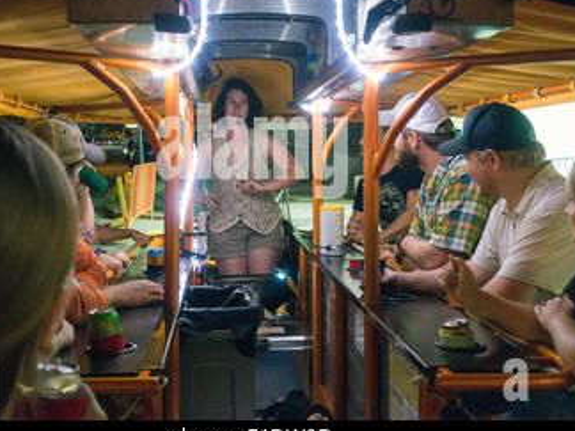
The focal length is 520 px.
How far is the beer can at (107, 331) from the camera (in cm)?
189.7
